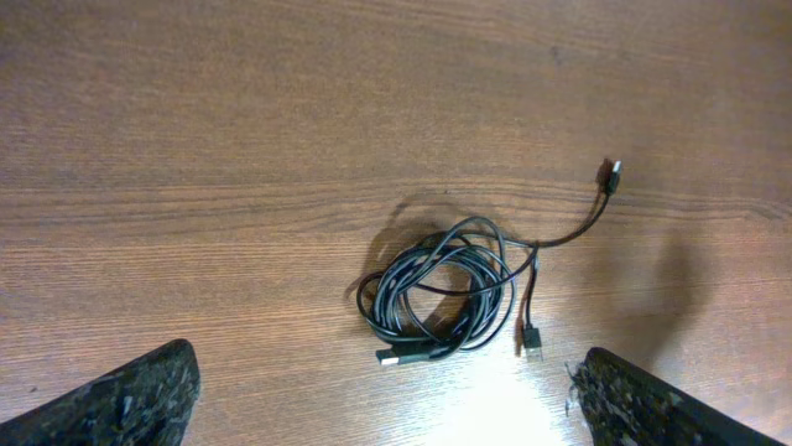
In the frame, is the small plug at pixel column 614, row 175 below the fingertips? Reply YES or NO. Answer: NO
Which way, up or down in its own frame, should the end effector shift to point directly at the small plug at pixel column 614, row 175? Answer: down
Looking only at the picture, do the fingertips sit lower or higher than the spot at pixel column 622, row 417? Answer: higher
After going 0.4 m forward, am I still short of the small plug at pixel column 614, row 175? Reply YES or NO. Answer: NO
